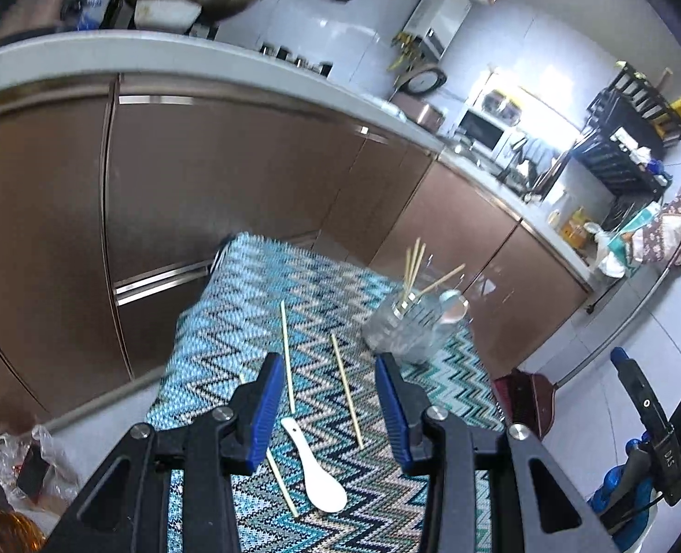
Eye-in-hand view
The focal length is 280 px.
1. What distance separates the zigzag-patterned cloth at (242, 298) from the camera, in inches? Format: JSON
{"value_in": 17.1}
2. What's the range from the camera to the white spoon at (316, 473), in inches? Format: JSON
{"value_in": 10.6}
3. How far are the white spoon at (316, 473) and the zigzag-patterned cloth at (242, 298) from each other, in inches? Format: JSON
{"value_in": 11.2}
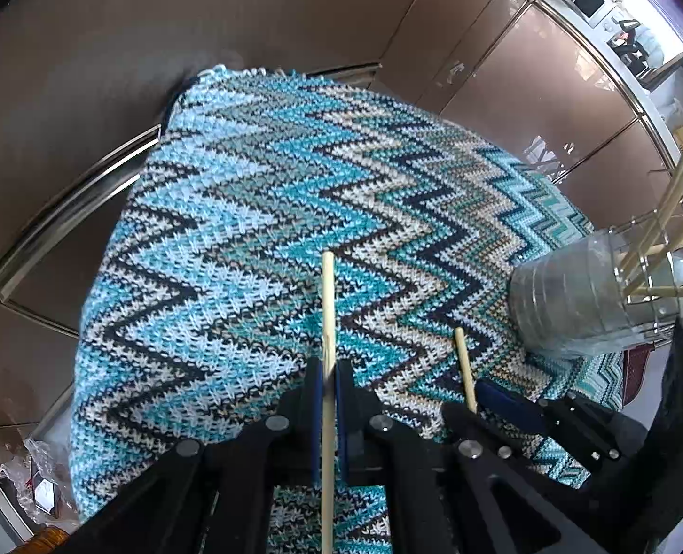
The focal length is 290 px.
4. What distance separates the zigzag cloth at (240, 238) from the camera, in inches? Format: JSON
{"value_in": 5.7}
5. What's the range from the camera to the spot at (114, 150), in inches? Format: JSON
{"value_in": 6.5}
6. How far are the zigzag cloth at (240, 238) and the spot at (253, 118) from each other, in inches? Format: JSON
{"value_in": 3.9}
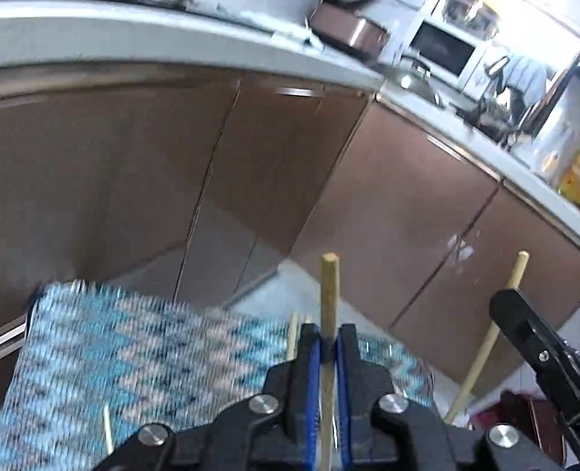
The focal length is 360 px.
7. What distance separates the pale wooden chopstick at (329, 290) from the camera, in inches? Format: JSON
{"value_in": 4.4}
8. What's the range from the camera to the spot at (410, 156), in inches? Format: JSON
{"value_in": 38.5}
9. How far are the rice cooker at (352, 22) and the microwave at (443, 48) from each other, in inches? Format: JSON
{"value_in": 15.9}
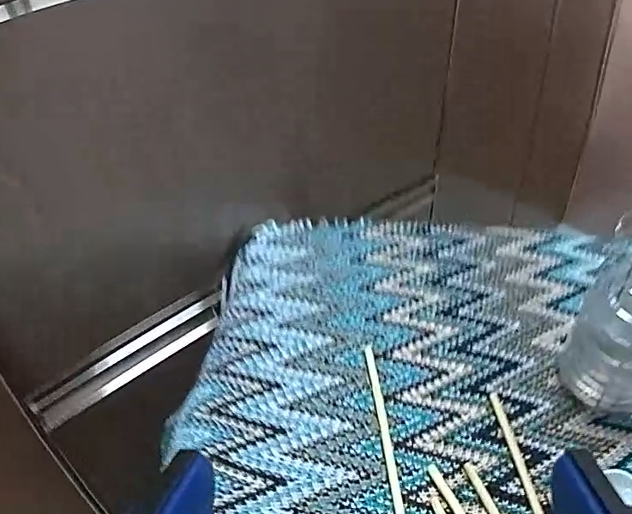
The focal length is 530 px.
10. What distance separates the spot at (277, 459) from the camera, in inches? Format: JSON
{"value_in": 12.5}
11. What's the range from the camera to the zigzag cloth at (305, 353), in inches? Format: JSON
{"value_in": 15.3}
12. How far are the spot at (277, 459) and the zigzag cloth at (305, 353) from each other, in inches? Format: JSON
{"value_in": 3.7}
